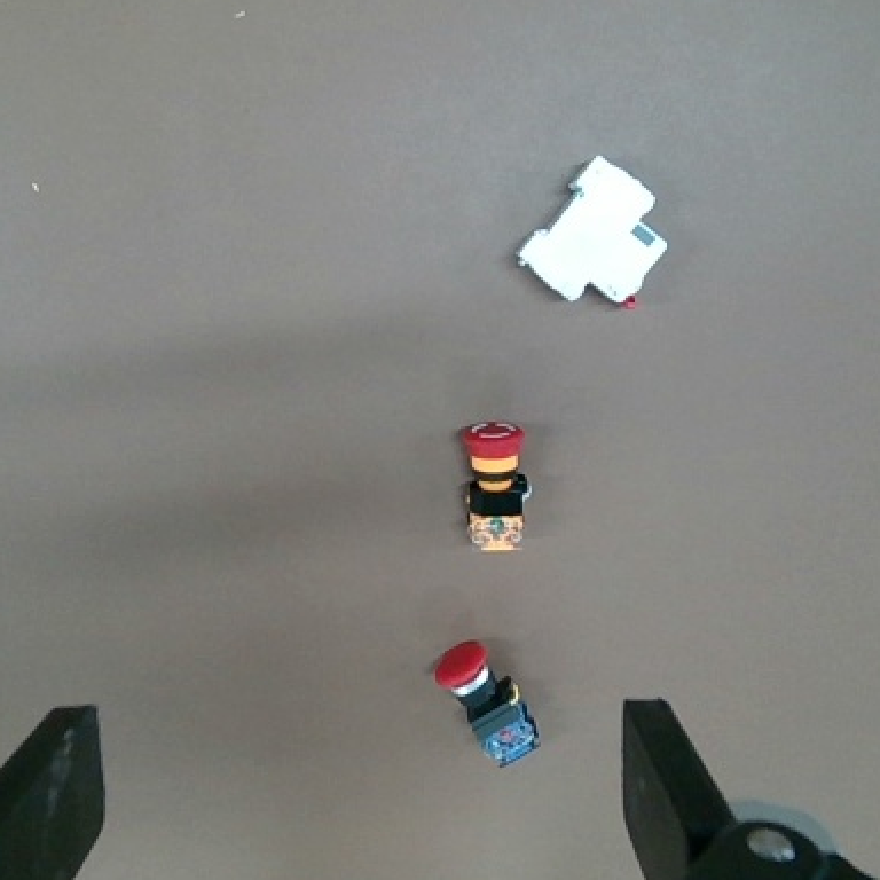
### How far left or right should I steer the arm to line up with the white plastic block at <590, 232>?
11.4 cm right

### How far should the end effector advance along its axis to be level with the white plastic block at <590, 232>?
36.9 cm

